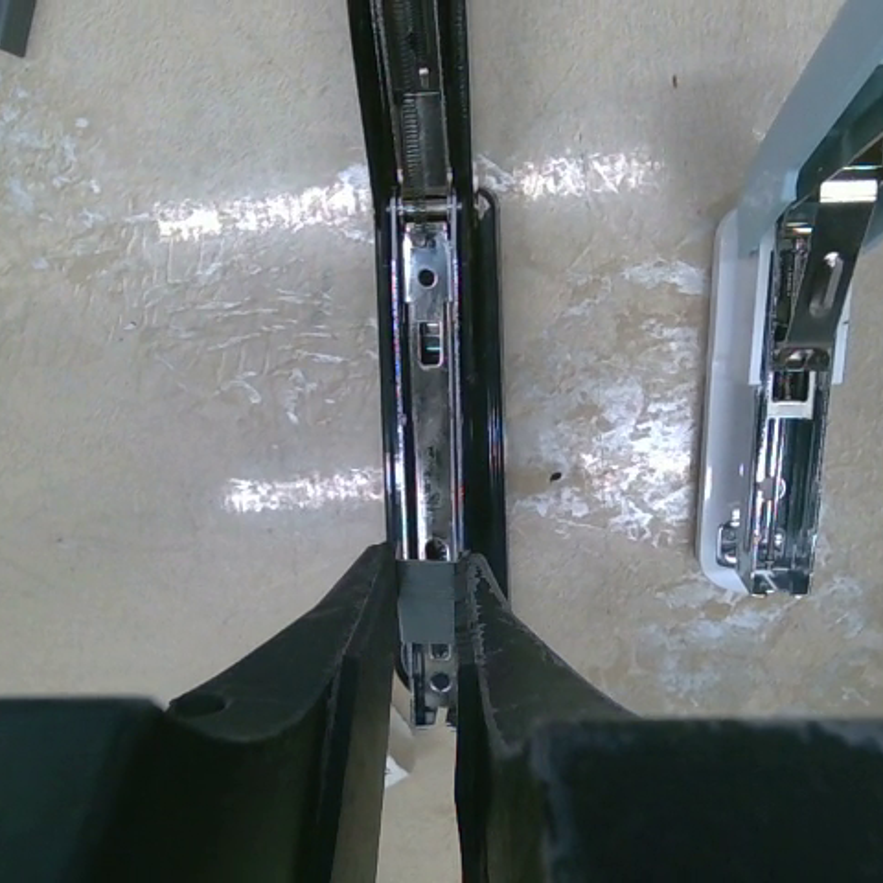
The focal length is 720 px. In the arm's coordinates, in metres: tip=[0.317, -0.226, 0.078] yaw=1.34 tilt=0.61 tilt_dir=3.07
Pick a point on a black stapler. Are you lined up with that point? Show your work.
Black stapler: pixel (429, 350)
Where the gripper would land if lowered vertically: (445, 514)
Error right in the image: about -0.005 m
Error up in the image: about 0.041 m
Image right, in the arm's axes = (cos(yaw), sin(yaw)) = (cos(1.34), sin(1.34)) = (0.229, 0.973)
Image up, in the arm's axes = (-sin(yaw), cos(yaw)) = (-0.973, 0.229)
Move = error right * image right + error up * image up = -0.005 * (0.229, 0.973) + 0.041 * (-0.973, 0.229) = (-0.041, 0.005) m
Target = tip + move = (0.317, -0.226) + (-0.041, 0.005) = (0.276, -0.221) m
Distance to move = sqrt((-0.041)^2 + 0.005^2) = 0.041 m
Lined up (within 0.02 m)? 0.041 >= 0.02, so no
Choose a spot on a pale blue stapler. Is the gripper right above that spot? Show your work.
Pale blue stapler: pixel (780, 370)
Where the gripper would land if lowered vertically: (445, 514)
Error right in the image: about 0.077 m
Error up in the image: about 0.038 m
Image right, in the arm's axes = (cos(yaw), sin(yaw)) = (cos(1.34), sin(1.34)) = (0.229, 0.973)
Image up, in the arm's axes = (-sin(yaw), cos(yaw)) = (-0.973, 0.229)
Move = error right * image right + error up * image up = 0.077 * (0.229, 0.973) + 0.038 * (-0.973, 0.229) = (-0.019, 0.084) m
Target = tip + move = (0.317, -0.226) + (-0.019, 0.084) = (0.298, -0.142) m
Distance to move = sqrt((-0.019)^2 + 0.084^2) = 0.086 m
Lined up (within 0.02 m)? 0.086 >= 0.02, so no
